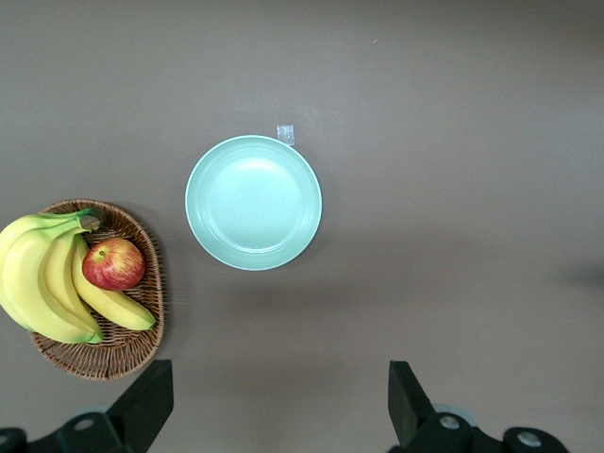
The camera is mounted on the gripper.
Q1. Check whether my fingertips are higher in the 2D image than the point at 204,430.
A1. yes

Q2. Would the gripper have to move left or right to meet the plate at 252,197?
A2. left

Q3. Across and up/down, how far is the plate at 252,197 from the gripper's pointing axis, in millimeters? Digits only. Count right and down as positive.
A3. [-70, -77]

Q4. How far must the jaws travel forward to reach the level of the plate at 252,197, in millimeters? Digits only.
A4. 397

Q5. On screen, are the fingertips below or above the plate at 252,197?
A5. below

